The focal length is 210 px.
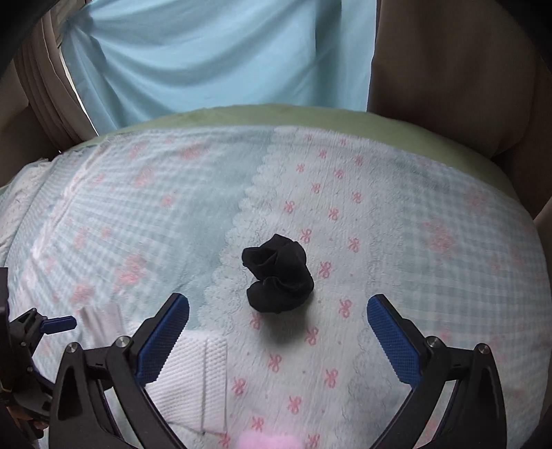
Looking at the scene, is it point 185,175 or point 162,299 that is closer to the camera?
point 162,299

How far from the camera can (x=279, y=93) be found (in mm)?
541

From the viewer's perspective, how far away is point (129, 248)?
221 millimetres

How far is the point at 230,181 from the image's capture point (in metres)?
0.26

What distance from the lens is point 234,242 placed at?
0.21 m

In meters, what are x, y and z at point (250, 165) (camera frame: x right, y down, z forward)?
(-0.034, -0.093, 0.267)

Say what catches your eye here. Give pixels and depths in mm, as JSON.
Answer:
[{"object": "black sock ball", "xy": [278, 275], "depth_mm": 144}]

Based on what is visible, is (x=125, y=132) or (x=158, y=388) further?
(x=125, y=132)

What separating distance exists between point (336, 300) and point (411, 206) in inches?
5.65

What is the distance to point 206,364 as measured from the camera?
5.89 inches

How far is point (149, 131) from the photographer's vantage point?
1.216 ft

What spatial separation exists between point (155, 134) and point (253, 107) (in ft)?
0.70

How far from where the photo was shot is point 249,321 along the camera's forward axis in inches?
6.69

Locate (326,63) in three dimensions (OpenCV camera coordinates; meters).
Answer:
(0.136, -0.473, 0.427)

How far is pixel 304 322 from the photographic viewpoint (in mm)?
165

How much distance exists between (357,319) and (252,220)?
0.464 feet

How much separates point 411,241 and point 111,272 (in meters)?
0.35

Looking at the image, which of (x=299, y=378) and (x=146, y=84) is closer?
(x=299, y=378)
